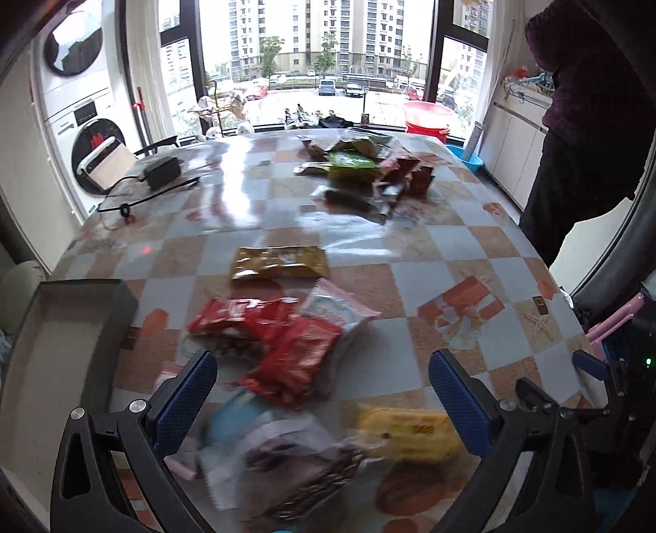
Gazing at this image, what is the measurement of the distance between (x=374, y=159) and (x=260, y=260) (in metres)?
0.29

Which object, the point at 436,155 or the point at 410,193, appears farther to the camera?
the point at 436,155

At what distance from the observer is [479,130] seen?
135.4cm

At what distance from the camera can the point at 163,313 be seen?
0.21 metres

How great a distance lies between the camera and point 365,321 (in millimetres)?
190

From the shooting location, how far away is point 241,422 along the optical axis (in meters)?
0.14

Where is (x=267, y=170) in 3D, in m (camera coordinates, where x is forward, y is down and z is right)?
(0.380, -0.181, -0.090)

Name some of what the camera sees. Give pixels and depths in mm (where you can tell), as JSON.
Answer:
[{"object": "yellow packet", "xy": [406, 434], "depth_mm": 134}, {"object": "white-pink packet", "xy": [340, 307], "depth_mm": 193}, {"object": "dark brown packet", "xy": [304, 479], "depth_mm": 102}, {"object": "gold packet", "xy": [281, 263], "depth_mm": 229}, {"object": "grey box", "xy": [78, 327]}]

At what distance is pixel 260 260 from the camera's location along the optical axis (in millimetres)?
233

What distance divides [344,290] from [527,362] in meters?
0.20

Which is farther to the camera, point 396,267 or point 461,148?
point 461,148

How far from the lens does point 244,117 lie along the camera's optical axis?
1345 mm

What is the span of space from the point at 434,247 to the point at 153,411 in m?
0.29

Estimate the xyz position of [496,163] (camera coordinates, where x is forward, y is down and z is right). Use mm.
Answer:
(1385, -862, 1292)

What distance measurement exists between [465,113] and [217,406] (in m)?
2.40

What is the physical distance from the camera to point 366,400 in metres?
0.16

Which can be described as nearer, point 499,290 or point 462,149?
point 499,290

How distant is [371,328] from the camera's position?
201mm
